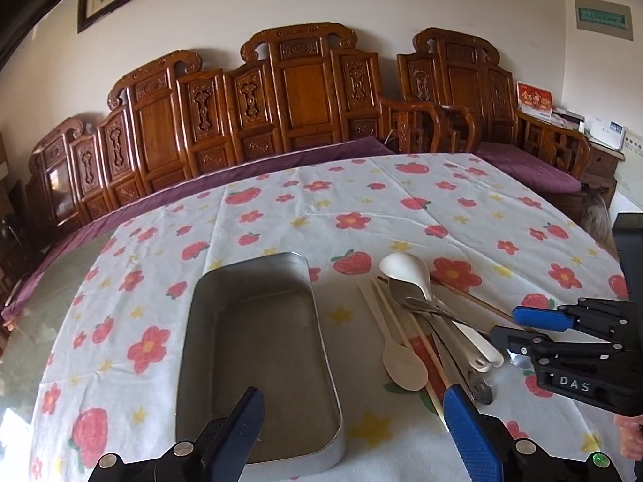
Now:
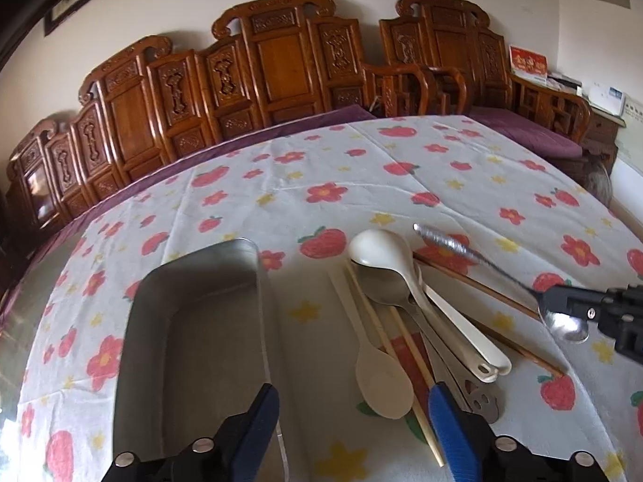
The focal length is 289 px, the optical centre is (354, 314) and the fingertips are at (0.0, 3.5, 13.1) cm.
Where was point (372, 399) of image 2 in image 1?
[396, 377]
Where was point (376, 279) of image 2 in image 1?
[403, 290]
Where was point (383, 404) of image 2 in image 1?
[405, 382]
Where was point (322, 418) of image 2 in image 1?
[356, 394]
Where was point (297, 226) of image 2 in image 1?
[329, 247]
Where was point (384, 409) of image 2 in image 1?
[405, 385]
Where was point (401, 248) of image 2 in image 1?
[421, 268]
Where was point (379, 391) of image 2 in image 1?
[401, 373]
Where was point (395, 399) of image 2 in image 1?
[413, 378]
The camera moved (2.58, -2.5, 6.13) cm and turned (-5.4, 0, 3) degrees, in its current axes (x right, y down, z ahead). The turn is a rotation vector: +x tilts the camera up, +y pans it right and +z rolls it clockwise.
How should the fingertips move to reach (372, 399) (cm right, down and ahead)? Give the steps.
In image 1: (396, 377)
Lens distortion: small
With the camera's turn undone = (396, 377) rotated by (5.4, 0, -3) degrees = (398, 347)
Disparity in y = 347 - 399 = -52 px
Pixels from centre = 347 - 314 = 33 px
Depth = (focal length · move down - pixels from centre · move ahead) / disparity = (289 · (-2.5) - 33 · 6.13) / (-52) = (-722.5 - 202.29) / (-52) = -924.79 / (-52) = 17.8 cm
Right of the camera ≈ 1.1 cm
Down from the camera ≈ 5.4 cm
Offset = (right, down, depth) - fingertips = (1.1, 5.4, 17.8) - (0.0, 3.5, 13.1) = (1.1, 1.9, 4.7) cm
If I closed now, would that point be between the fingertips? no
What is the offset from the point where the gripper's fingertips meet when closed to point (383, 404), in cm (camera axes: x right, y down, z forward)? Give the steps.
In image 1: (405, 382)
Lens distortion: small
With the camera's turn undone = (405, 382) rotated by (5.4, 0, -3) degrees = (407, 351)
Disparity in y = 351 - 404 = -53 px
Pixels from centre = 351 - 314 = 37 px
Depth = (focal length · move down - pixels from centre · move ahead) / disparity = (289 · (-2.5) - 37 · 6.13) / (-53) = (-722.5 - 226.81) / (-53) = -949.31 / (-53) = 17.9 cm
Right of the camera ≈ 1.9 cm
Down from the camera ≈ 5.8 cm
Offset = (right, down, depth) - fingertips = (1.9, 5.8, 17.9) - (0.0, 3.5, 13.1) = (1.9, 2.3, 4.8) cm
If I closed now, would that point be between the fingertips? no
